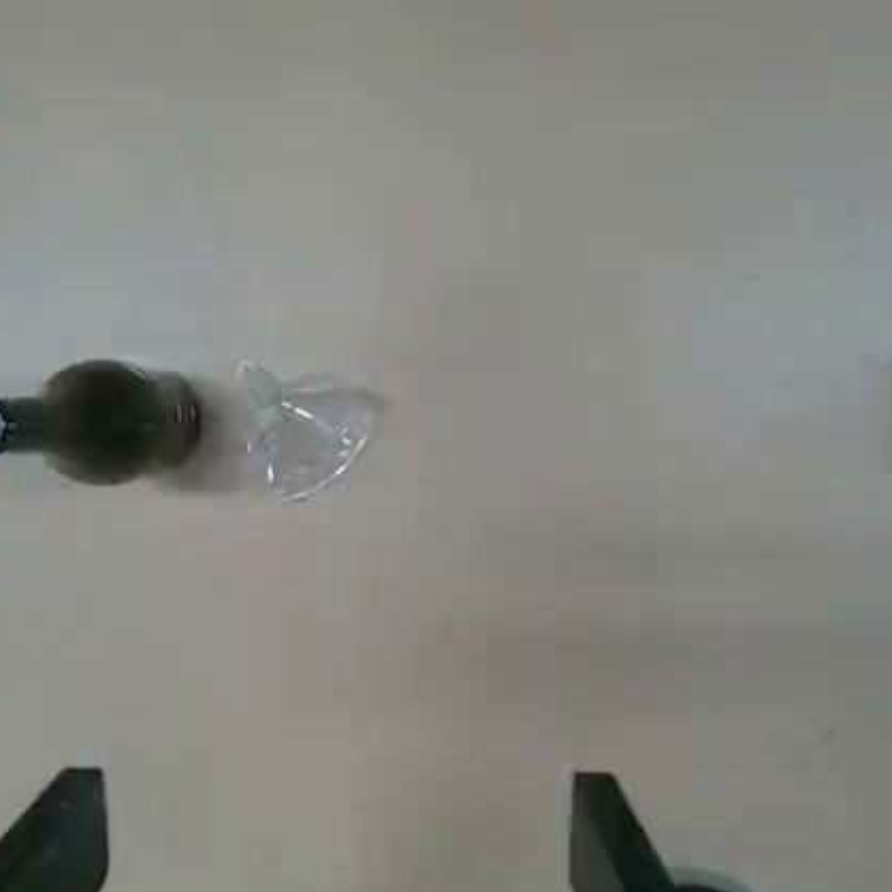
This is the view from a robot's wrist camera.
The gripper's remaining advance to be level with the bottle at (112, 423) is 37 centimeters.
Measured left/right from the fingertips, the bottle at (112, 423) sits 17 centimeters left.
